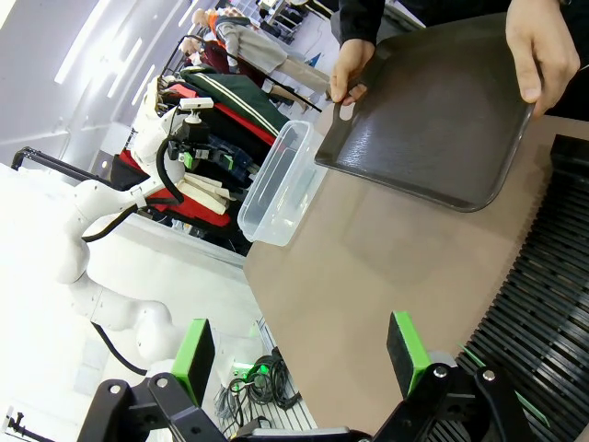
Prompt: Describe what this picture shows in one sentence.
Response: A person holds a dark tray over a tan table beside a clear plastic bin, with a white robot arm, hanging clothes and mannequins in the background and black and green gripper fingers at the bottom edge.

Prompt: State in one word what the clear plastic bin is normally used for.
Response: Storage

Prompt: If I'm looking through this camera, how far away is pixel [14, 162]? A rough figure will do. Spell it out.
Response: One hundred sixty-one centimetres.

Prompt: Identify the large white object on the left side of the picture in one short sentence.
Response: It is a white robot arm.

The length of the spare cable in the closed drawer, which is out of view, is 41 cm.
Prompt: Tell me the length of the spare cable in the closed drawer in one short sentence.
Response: The spare cable is 41 cm long.

